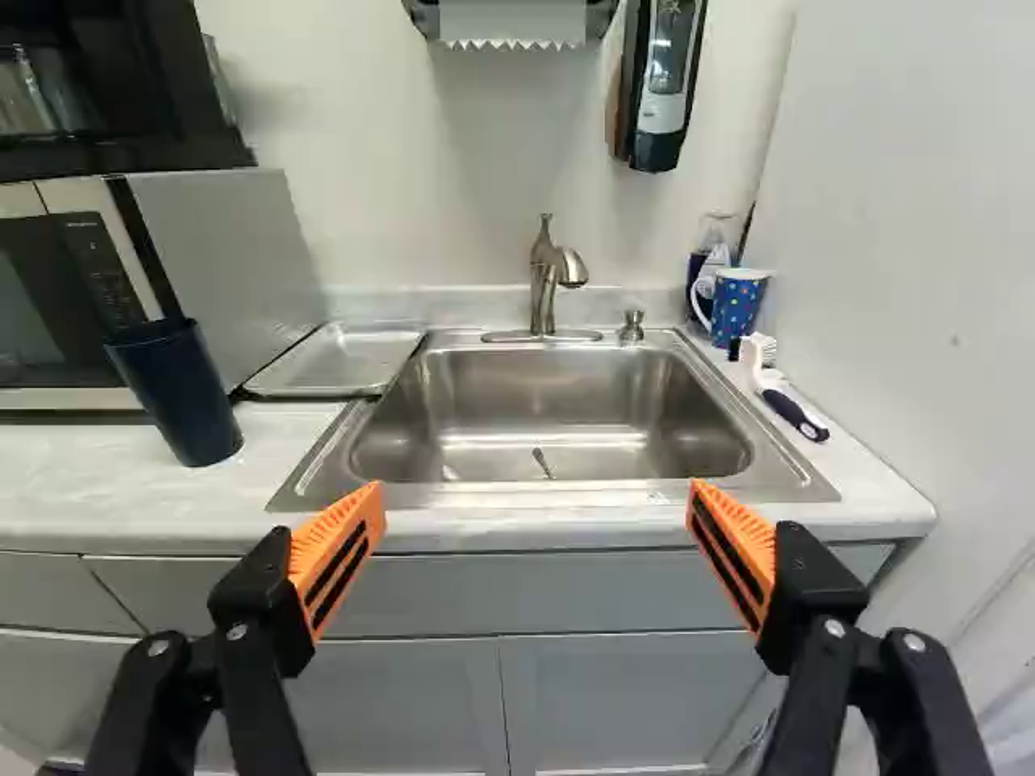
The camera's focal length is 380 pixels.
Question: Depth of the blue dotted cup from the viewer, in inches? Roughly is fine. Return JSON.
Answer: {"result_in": 26}

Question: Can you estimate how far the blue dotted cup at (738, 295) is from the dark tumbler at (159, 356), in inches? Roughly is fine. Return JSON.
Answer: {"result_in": 32}

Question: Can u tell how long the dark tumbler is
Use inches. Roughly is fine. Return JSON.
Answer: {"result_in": 7}

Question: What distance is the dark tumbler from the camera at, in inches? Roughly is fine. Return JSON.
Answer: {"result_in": 15}

